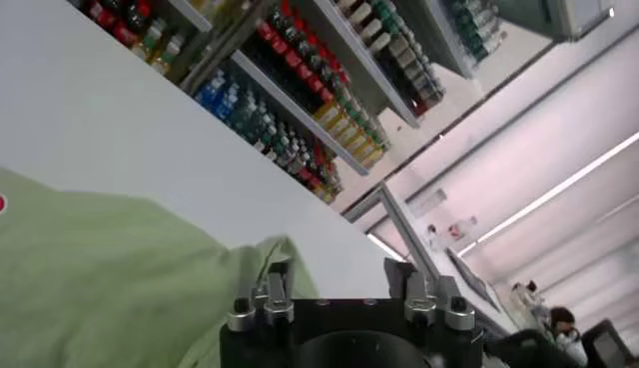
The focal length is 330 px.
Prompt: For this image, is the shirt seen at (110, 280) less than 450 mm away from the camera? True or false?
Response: True.

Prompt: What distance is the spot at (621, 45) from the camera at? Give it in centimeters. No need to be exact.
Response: 238 cm.

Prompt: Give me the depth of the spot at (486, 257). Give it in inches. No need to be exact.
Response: 140 in.

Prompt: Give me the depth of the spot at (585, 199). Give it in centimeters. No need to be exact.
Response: 330 cm.

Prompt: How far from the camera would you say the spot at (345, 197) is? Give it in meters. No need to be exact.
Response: 1.88 m.

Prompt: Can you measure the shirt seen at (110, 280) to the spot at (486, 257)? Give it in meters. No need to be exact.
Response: 3.94 m.

